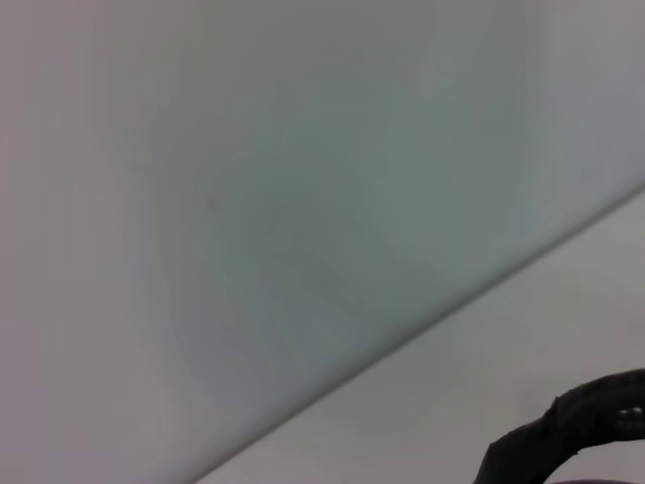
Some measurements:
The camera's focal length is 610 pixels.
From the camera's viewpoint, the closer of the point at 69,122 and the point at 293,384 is the point at 69,122.
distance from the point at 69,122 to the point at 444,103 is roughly 21.1 centimetres
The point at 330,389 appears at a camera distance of 41.0 centimetres.
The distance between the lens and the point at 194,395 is 34.4 centimetres.
